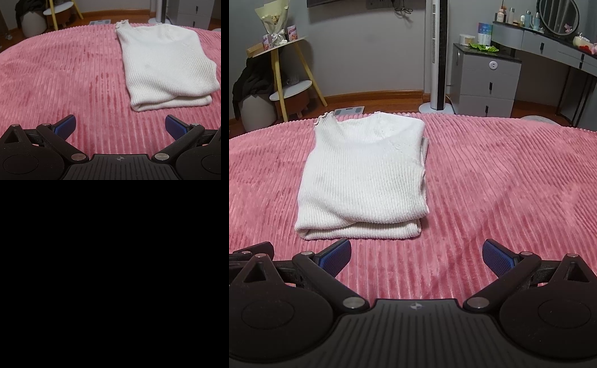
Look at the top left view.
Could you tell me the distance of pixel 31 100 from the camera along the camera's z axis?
0.965 ft

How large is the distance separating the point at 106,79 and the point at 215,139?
25.3 cm

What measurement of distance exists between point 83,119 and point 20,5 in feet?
5.88

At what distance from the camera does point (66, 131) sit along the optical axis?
11.2cm

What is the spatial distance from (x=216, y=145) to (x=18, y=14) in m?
1.96

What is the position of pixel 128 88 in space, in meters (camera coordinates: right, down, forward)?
(0.033, -0.003, 0.258)

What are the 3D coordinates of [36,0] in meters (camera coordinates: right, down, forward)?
(-0.910, -1.040, 1.261)

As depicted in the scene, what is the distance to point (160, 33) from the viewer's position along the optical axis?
0.33m

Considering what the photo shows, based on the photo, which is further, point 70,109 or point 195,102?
point 70,109

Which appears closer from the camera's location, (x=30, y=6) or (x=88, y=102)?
(x=88, y=102)

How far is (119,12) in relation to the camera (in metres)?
1.62

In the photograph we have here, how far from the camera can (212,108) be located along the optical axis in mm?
222

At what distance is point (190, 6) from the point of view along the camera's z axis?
100.7 centimetres

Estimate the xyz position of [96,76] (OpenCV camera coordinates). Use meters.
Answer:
(-0.032, -0.030, 0.309)

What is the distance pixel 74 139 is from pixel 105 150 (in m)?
0.06

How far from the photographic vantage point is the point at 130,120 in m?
0.24

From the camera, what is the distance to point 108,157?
6.4cm

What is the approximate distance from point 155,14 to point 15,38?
6.819 ft

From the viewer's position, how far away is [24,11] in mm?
1267

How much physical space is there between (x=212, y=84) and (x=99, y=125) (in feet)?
0.71

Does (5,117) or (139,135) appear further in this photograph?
(5,117)

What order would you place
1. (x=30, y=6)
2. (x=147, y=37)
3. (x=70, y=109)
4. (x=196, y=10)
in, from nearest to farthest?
(x=70, y=109), (x=147, y=37), (x=196, y=10), (x=30, y=6)

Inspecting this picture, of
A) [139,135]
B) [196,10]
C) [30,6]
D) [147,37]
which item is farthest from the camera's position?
[30,6]
